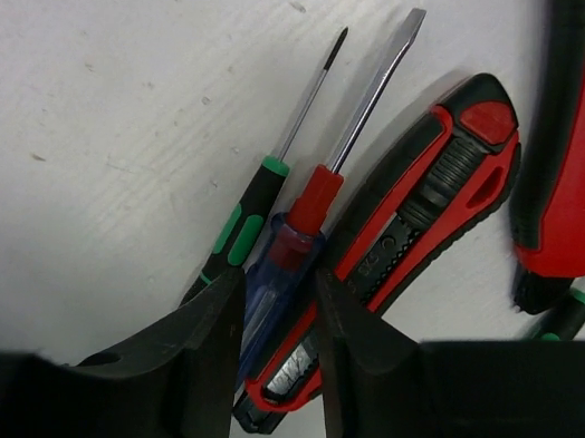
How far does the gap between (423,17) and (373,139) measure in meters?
0.038

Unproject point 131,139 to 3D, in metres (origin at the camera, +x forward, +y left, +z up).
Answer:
(0.142, 0.052, 0.026)

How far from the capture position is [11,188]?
14.8cm

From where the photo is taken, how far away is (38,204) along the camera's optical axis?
149 millimetres

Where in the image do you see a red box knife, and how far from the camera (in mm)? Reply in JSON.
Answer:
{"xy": [427, 191], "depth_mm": 129}

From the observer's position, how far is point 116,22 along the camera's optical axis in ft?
0.431

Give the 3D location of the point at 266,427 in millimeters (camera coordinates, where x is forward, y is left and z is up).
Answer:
(166, 10, -81)

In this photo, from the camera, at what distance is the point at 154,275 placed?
0.157 m

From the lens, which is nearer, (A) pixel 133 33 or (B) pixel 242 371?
(A) pixel 133 33

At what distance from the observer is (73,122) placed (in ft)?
0.461

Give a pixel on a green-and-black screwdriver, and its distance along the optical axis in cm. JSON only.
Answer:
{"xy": [253, 207], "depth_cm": 14.1}

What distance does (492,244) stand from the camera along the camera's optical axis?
150 mm

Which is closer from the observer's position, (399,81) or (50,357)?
(399,81)

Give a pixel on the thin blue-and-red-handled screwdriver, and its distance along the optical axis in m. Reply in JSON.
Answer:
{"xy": [315, 195], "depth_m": 0.134}

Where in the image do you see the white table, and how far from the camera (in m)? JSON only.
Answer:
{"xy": [82, 90], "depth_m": 0.138}

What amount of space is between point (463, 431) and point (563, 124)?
123 millimetres

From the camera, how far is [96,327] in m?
0.164

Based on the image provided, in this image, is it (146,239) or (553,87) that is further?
(146,239)

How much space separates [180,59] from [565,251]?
0.134 m

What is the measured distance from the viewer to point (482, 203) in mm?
130

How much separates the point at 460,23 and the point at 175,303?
0.132m
